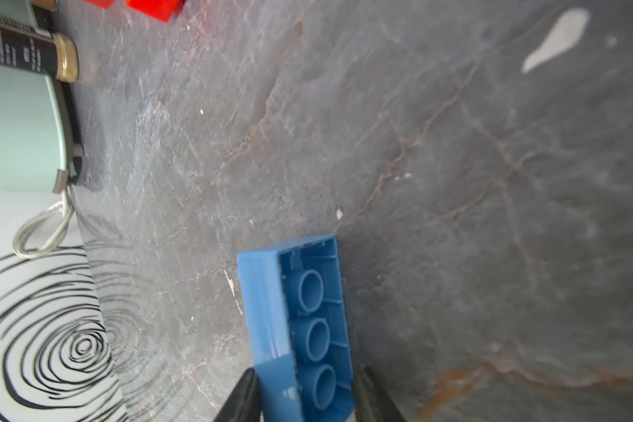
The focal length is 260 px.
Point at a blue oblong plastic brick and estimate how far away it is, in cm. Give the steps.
Location: (297, 323)
Edges: (253, 359), (349, 346)
Apparent size = √((349 - 253)² + (359 - 346)²) = 97 px
Real size ≈ 3.4 cm
Depth = focal length · real size / apparent size = 260 · 3.4 / 97 = 9.1 cm
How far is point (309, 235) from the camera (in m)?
0.105
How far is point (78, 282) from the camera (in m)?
0.401
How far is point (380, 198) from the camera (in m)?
0.085
